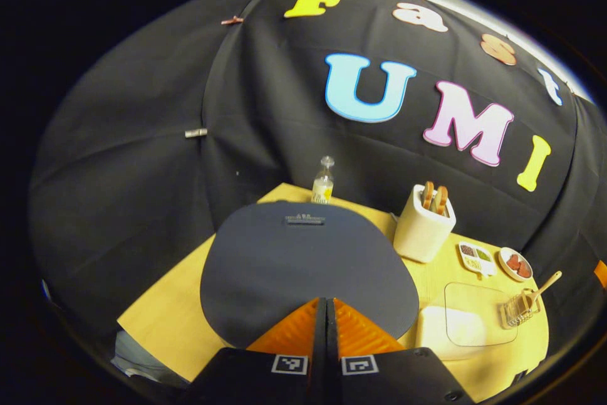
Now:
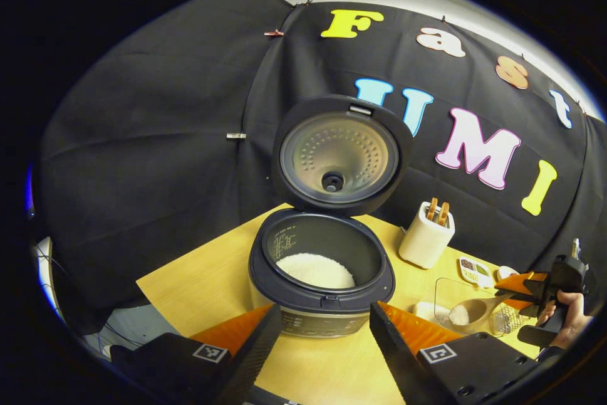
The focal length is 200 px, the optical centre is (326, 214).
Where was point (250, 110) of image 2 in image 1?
[209, 103]
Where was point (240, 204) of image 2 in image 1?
[211, 206]
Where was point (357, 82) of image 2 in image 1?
[328, 58]
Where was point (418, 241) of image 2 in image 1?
[415, 235]
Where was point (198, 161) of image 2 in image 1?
[158, 168]
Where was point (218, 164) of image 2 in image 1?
[182, 167]
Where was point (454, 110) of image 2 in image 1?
[440, 83]
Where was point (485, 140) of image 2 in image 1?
[476, 114]
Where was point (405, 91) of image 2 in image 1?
[384, 64]
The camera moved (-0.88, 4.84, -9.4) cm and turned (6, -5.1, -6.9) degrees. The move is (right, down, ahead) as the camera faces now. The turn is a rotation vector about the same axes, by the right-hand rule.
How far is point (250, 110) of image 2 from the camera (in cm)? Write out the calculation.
Match in image 1: (209, 103)
Lens distortion: too large to triangulate
Estimated depth: about 83.9 cm
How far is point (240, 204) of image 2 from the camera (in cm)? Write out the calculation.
Match in image 1: (211, 206)
Lens distortion: too large to triangulate
Estimated depth: about 102.7 cm
